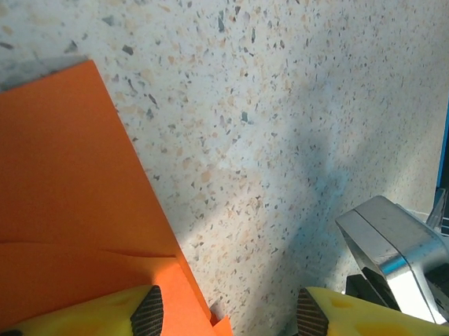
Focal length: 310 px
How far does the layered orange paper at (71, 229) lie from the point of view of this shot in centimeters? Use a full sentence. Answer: The range from the camera to the layered orange paper is 7.3 cm.
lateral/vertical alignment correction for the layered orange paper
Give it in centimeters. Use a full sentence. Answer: The horizontal and vertical correction to target the layered orange paper is 3.8 cm left and 3.1 cm up.
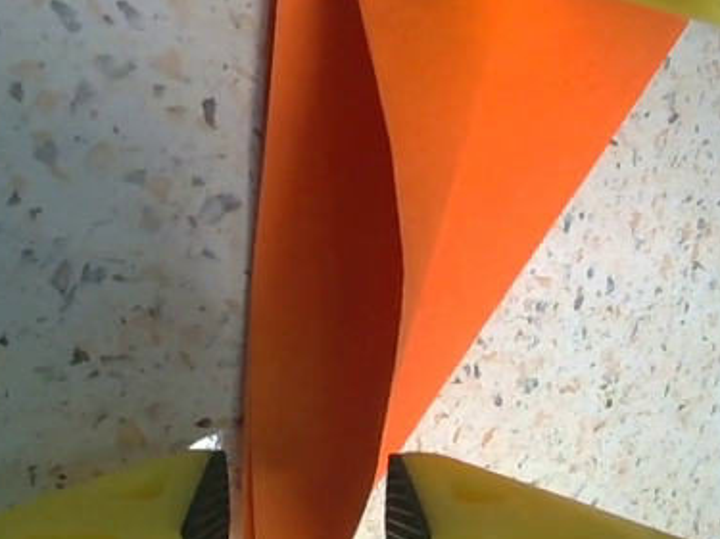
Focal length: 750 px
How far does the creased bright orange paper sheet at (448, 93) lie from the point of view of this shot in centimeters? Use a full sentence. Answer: The range from the camera to the creased bright orange paper sheet is 11.0 cm.
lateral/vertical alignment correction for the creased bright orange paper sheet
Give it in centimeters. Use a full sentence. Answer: The horizontal and vertical correction to target the creased bright orange paper sheet is 2.0 cm right and 3.8 cm up.
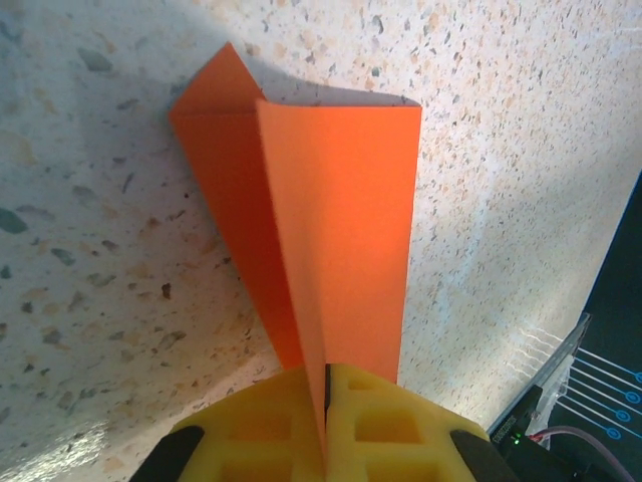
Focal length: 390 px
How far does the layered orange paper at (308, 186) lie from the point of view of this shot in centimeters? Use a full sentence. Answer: The range from the camera to the layered orange paper is 9.0 cm.
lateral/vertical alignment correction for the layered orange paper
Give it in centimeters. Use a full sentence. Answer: The horizontal and vertical correction to target the layered orange paper is 0.4 cm left and 4.3 cm up.
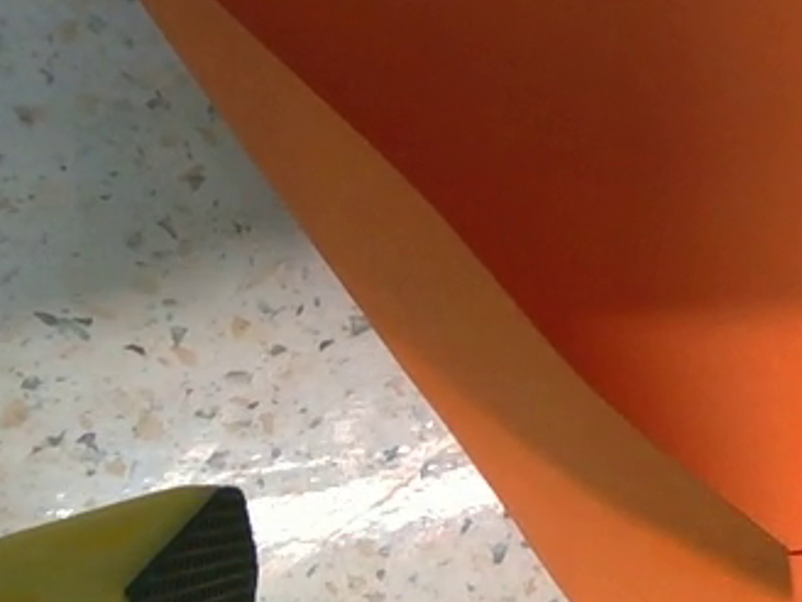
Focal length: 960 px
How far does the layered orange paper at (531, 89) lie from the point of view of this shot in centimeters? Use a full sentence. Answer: The range from the camera to the layered orange paper is 12.0 cm.
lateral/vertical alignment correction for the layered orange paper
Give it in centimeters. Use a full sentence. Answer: The horizontal and vertical correction to target the layered orange paper is 0.3 cm left and 2.9 cm up.
